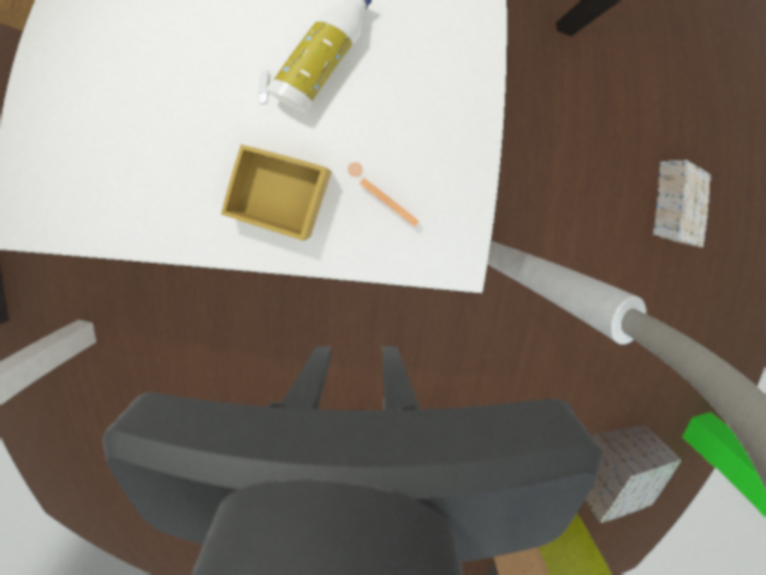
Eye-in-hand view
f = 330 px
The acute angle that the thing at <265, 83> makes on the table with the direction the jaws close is 87 degrees.
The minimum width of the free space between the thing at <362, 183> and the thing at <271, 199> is 1.6 inches.
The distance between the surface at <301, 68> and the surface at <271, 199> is 7.1 inches.
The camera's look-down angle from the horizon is 76 degrees.
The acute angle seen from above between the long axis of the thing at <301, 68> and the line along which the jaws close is 59 degrees.
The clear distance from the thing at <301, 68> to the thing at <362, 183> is 4.6 inches.
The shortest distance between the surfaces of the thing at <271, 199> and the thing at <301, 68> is 2.6 inches.
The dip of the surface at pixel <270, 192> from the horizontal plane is 0 degrees.
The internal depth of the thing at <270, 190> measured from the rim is 1.7 inches.
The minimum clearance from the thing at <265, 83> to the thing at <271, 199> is 2.7 inches.
